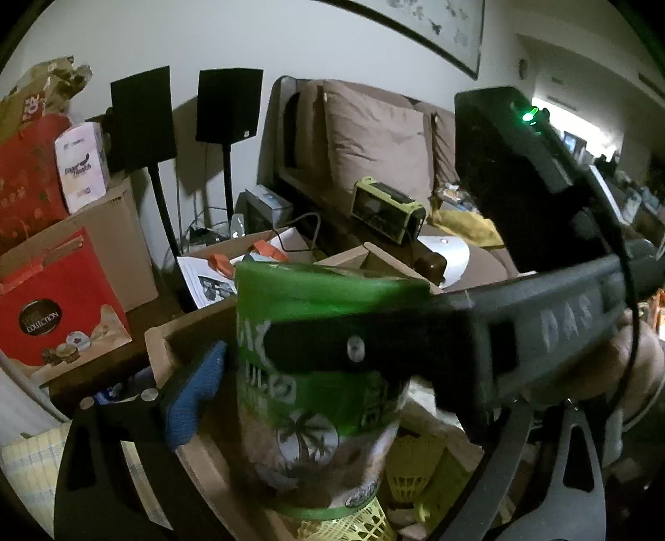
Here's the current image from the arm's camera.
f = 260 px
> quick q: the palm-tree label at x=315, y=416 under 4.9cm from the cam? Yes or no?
no
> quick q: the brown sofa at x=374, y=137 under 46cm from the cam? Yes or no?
no
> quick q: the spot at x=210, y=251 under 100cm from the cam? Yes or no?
yes
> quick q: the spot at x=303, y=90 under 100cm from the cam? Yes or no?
yes
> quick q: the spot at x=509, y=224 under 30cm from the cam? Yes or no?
yes
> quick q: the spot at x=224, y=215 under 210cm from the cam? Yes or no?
yes
